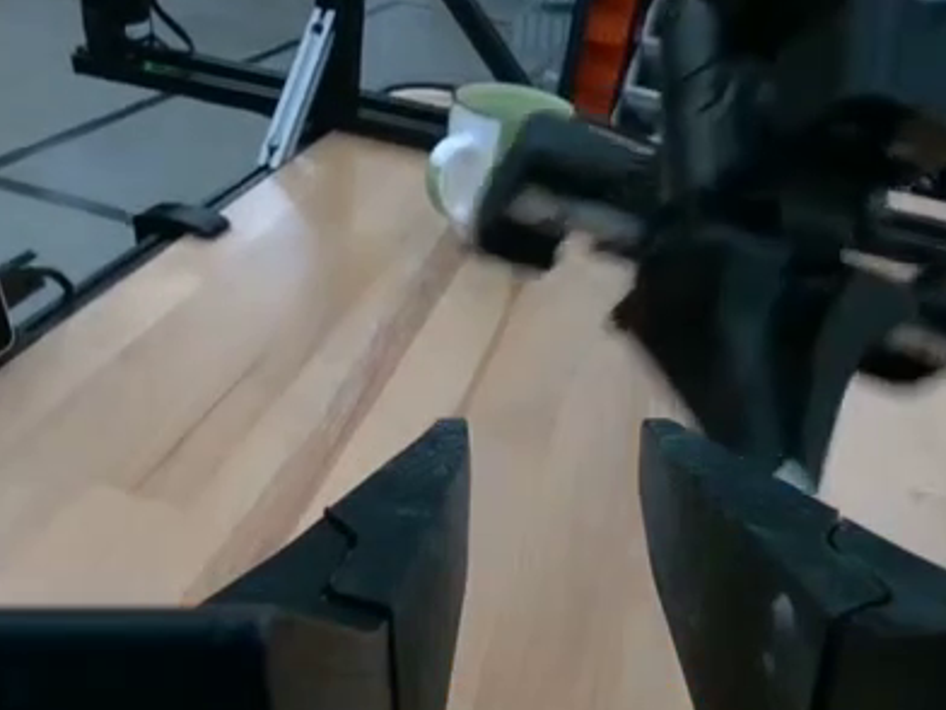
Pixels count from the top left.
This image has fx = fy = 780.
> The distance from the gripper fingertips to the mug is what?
44.7 centimetres
